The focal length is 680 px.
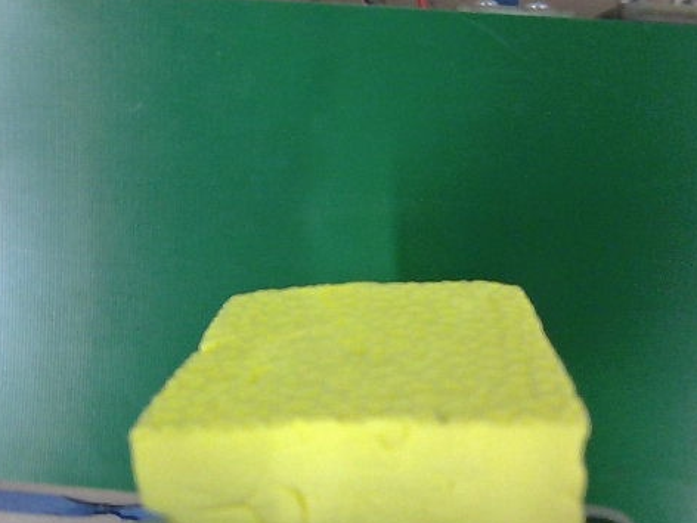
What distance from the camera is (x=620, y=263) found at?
0.199 meters

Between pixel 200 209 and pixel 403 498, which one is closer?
pixel 403 498

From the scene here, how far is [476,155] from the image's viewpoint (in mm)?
194

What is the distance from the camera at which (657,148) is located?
0.193 meters

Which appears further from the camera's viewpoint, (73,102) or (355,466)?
(73,102)

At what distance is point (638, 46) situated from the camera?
0.187 m

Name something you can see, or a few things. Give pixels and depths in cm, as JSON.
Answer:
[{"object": "block", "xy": [366, 438], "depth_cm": 10.1}]

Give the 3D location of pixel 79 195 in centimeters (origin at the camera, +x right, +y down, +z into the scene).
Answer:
(-8.0, -1.9, 19.8)

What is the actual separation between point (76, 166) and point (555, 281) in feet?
0.472

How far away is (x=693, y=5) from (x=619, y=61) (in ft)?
0.299

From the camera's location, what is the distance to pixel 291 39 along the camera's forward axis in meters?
0.188

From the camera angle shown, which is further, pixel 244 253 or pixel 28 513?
pixel 28 513

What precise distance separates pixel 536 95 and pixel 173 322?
0.408ft

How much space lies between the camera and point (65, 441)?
210mm

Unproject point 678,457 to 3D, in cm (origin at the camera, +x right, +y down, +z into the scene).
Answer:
(9.7, 5.7, 20.8)

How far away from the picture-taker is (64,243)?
0.659ft

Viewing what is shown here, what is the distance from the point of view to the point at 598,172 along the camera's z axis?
19.4 centimetres
